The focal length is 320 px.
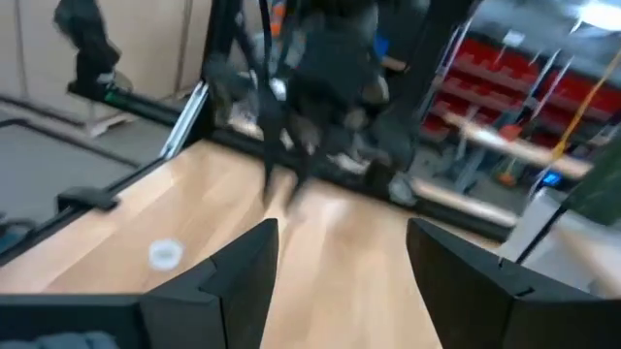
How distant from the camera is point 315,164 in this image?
0.267m

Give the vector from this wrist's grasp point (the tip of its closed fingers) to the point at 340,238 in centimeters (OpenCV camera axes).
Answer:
(3.2, 7.3, 35.8)

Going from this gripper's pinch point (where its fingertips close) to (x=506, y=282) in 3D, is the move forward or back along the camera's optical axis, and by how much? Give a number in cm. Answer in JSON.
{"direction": "back", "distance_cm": 4.7}

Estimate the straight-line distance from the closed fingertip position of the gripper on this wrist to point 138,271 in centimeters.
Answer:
28.3

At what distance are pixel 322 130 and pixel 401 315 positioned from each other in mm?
246

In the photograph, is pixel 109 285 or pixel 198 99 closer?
pixel 109 285

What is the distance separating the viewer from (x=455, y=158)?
11.711 ft

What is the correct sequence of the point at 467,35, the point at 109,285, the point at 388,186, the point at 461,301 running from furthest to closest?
the point at 467,35, the point at 388,186, the point at 109,285, the point at 461,301

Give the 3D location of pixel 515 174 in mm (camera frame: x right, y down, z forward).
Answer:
(2599, -41, 3976)

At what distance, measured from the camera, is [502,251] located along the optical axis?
0.548 metres

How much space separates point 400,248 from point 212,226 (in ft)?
0.941

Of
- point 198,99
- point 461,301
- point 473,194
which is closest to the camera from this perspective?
point 461,301

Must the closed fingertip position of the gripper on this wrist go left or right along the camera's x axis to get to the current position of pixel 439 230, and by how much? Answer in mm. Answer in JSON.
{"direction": "right", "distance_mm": 27}

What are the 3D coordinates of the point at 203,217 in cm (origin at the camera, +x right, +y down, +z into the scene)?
(-14.3, 5.3, 41.4)

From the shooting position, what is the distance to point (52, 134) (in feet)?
6.255

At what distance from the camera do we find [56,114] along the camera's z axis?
200.5cm

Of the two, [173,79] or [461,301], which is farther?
[173,79]

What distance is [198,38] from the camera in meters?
2.921

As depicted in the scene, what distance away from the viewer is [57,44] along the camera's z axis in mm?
1820

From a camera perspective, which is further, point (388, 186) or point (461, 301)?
point (388, 186)

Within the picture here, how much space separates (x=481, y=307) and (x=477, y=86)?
4.624 m

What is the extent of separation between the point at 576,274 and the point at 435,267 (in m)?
0.535

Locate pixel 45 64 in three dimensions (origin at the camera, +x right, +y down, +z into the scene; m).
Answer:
(-1.608, -0.681, 1.878)

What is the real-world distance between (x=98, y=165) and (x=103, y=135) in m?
0.416

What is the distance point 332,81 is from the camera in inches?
9.54

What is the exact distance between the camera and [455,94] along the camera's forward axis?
405.2 centimetres

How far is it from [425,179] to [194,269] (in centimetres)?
355.0
